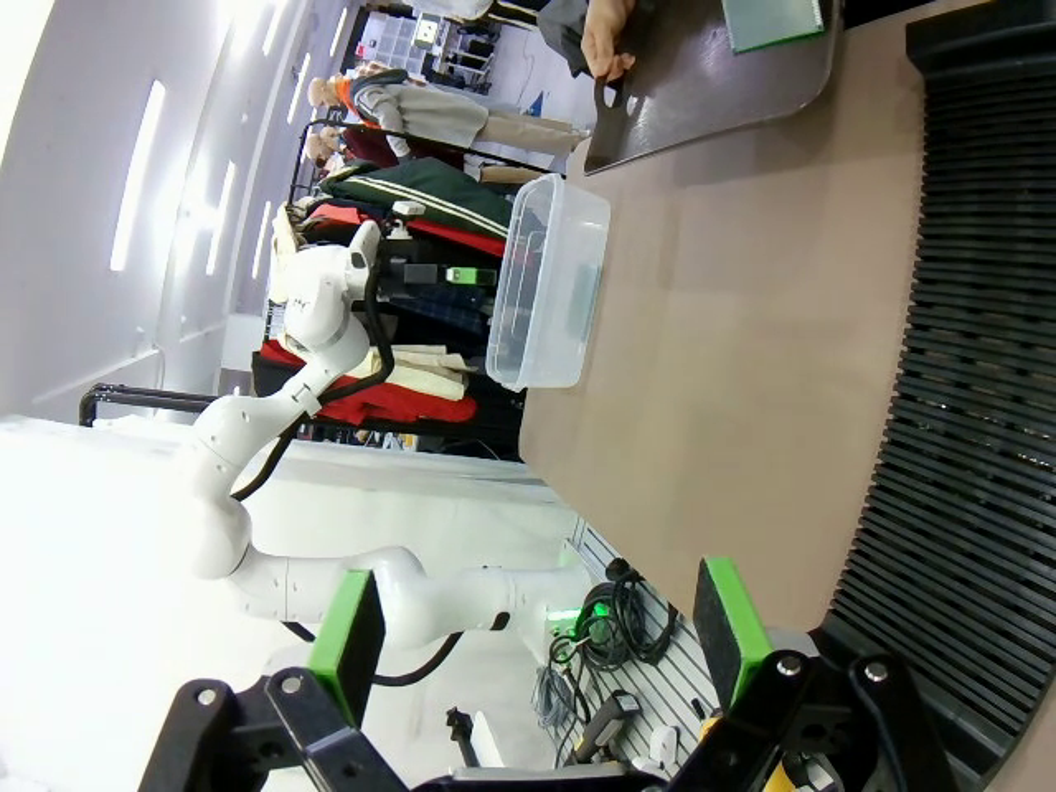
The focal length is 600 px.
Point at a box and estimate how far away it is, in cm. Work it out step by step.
Location: (545, 304)
Endpoints: (529, 386), (568, 183)
Size in pixels = sqrt((568 - 529)^2 + (386 - 183)^2) = 207 px
Real size ≈ 29.4 cm
Depth = focal length * real size / size in pixels = 600 * 29.4 / 207 = 85.2 cm
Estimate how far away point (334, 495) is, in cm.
191.0
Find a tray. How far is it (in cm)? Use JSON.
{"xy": [726, 84], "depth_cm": 49.4}
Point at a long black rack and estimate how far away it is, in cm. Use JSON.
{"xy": [974, 330], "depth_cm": 29.8}
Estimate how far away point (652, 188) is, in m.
0.748
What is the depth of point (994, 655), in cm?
24.5
